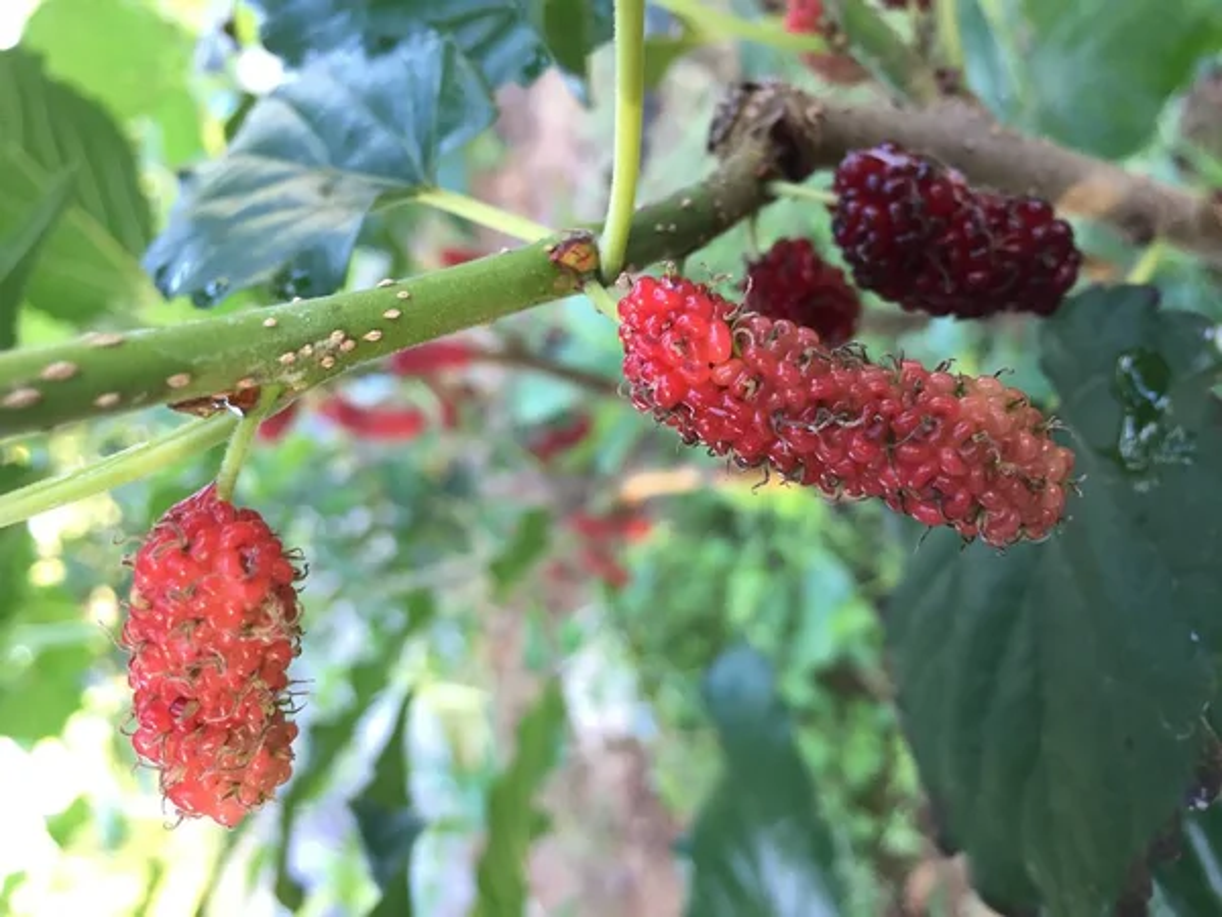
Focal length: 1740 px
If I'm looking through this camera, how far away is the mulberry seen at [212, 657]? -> 127 millimeters
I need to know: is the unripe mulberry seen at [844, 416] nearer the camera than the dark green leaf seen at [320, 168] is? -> yes
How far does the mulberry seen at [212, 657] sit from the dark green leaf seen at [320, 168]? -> 64 millimeters
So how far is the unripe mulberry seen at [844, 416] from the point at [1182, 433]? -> 47 millimeters
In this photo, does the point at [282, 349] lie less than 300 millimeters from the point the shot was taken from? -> yes
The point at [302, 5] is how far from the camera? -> 185 millimeters
